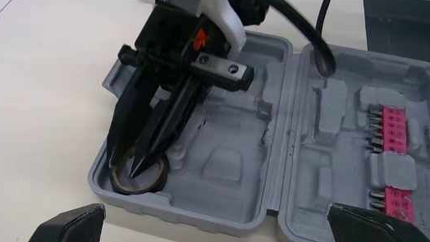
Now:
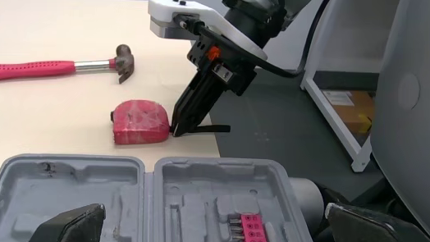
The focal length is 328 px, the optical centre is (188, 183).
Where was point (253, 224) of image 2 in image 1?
[396, 117]
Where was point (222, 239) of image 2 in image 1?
[358, 126]
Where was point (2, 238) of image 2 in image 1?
hidden
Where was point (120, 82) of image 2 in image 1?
out of view
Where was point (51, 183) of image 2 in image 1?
hidden
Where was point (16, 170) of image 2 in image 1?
hidden
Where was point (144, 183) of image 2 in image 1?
[290, 62]
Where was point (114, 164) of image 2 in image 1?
[263, 41]
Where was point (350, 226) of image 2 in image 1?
on the gripper
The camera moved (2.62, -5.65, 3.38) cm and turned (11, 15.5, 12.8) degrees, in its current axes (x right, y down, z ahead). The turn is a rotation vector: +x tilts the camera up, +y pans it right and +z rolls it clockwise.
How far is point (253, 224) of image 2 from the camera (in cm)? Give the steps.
Same point in image 1: (396, 117)
Lens distortion: small
With the camera's turn undone = (396, 117) rotated by (-11, -15.5, -12.8) degrees = (274, 155)
Parallax in y = 155 − 224 = -69 px
Pixels from centre = 155 − 183 = -28 px
Depth = (focal length × move down − pixels from centre × move ahead) ÷ parallax = (328 × (-5.65) − (-28) × 3.38) ÷ (-69) = (-1853.2 − (-94.64)) ÷ (-69) = -1758.56 ÷ (-69) = 25.5 cm
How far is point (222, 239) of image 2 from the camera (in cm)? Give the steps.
Same point in image 1: (358, 126)
Lens distortion: small
With the camera's turn undone = (358, 126) rotated by (-11, -15.5, -12.8) degrees = (247, 169)
Parallax in y = 169 − 239 = -70 px
Pixels from centre = 169 − 183 = -14 px
Depth = (focal length × move down − pixels from centre × move ahead) ÷ parallax = (328 × (-5.65) − (-14) × 3.38) ÷ (-70) = (-1853.2 − (-47.32)) ÷ (-70) = -1805.88 ÷ (-70) = 25.8 cm
